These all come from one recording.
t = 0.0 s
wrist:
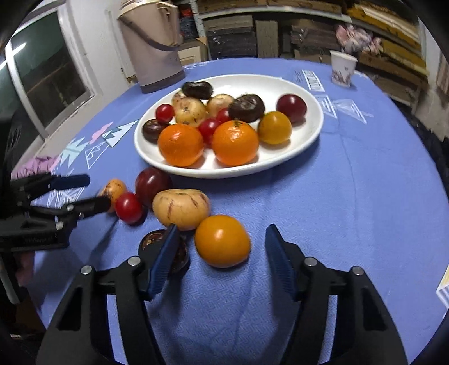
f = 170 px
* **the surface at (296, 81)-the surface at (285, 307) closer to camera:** The surface at (285, 307).
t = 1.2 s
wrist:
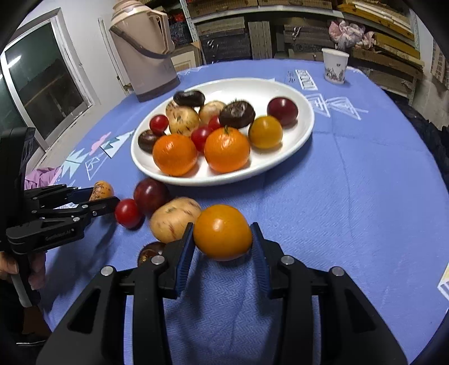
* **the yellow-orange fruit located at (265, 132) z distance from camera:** 16.7 centimetres.
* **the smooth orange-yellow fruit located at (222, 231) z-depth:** 10.0 centimetres.
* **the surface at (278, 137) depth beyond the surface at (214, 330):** 7.6 centimetres.
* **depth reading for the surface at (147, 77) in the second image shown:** 40.6 centimetres.
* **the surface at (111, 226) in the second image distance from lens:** 17.9 centimetres.
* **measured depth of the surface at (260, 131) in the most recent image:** 16.9 centimetres.
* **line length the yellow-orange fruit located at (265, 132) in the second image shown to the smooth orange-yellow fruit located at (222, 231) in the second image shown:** 11.5 centimetres.
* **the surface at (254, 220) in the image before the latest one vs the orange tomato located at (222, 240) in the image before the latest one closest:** The orange tomato located at (222, 240) in the image before the latest one.
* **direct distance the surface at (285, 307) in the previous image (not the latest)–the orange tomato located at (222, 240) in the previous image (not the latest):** 7.0 centimetres.
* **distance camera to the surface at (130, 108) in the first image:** 39.7 centimetres.
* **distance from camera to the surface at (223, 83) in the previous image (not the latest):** 29.2 centimetres.
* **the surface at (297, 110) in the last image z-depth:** 18.8 centimetres.
